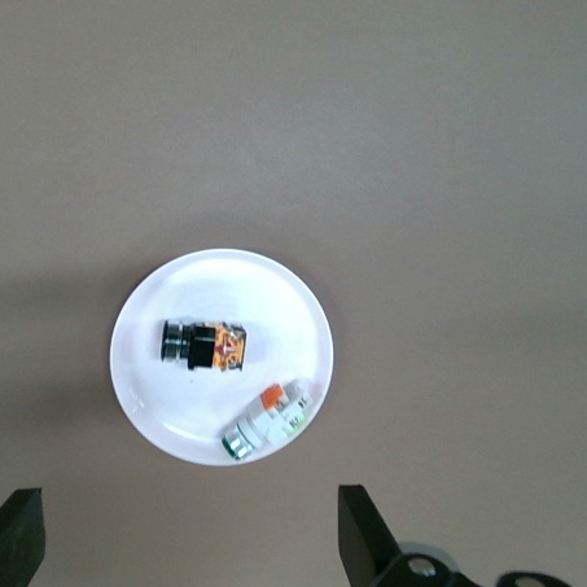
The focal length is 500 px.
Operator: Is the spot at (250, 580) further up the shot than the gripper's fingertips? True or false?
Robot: false
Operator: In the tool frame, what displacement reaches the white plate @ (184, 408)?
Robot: left 20 millimeters, down 55 millimeters and forward 268 millimeters
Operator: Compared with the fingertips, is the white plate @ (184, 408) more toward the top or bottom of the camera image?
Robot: top
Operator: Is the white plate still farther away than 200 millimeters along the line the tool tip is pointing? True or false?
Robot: true
